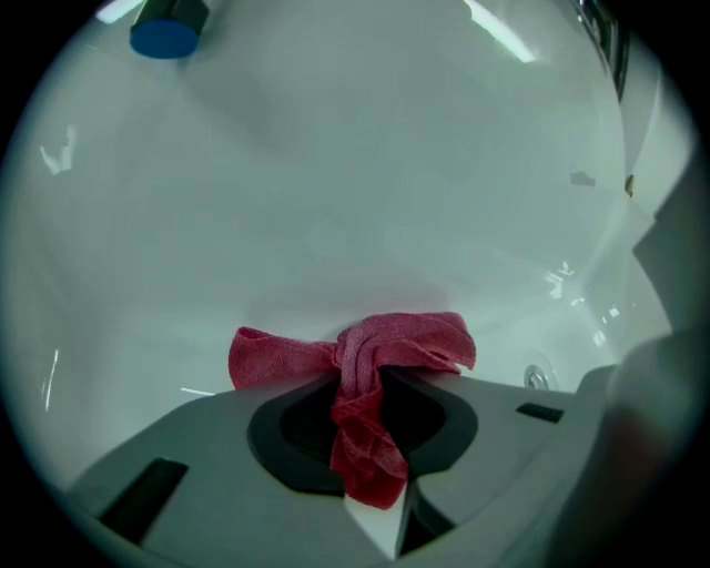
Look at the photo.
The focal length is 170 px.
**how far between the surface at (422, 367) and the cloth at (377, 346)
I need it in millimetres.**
29 millimetres

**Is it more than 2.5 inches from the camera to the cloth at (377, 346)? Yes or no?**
yes

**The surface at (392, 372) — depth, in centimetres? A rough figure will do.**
8 centimetres

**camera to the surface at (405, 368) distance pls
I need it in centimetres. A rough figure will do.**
9 centimetres

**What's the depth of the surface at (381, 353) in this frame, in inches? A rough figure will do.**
4 inches

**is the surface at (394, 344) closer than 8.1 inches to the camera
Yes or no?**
yes

